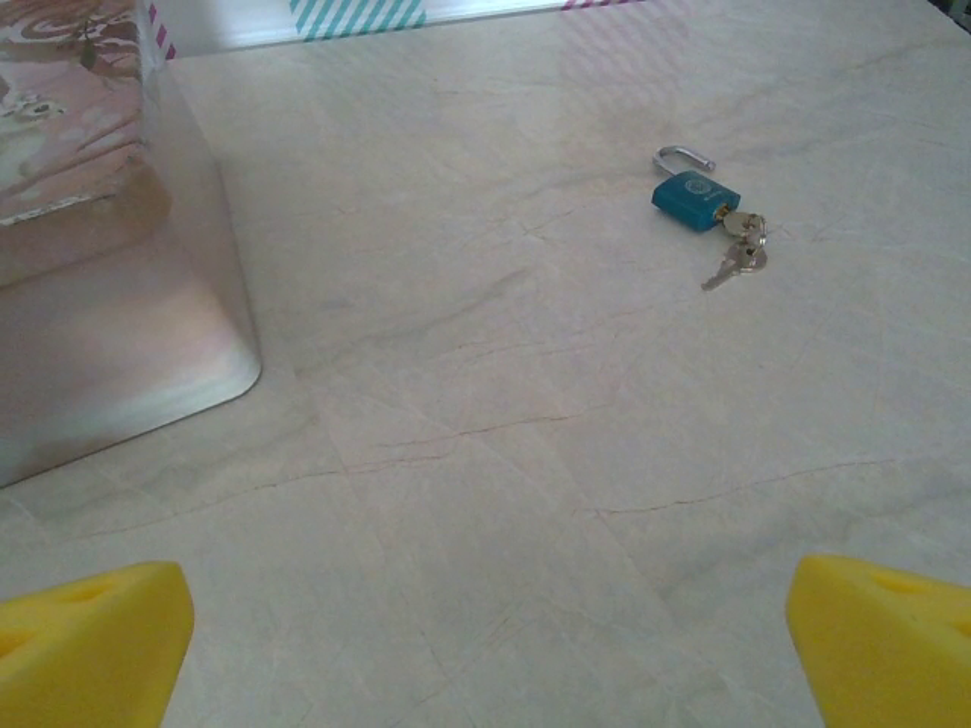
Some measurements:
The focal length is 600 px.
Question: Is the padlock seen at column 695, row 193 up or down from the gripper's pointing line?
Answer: To aim directly at the padlock seen at column 695, row 193, the end effector must shift, in its own frame, up.

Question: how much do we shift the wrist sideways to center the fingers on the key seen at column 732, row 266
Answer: With respect to the gripper tips, the lateral displacement of the key seen at column 732, row 266 is 3.6 inches right.

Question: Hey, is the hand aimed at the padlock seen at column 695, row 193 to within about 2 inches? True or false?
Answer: false

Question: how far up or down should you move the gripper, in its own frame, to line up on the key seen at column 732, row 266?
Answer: For the arm to point straight at the key seen at column 732, row 266, its up/down shift in the gripper's own frame is 0.3 inches up.

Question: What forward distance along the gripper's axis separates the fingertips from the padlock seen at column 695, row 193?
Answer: Ignoring sideways offset, the padlock seen at column 695, row 193 is ahead of the fingertips along the gripper's pointing direction by 6.8 inches.

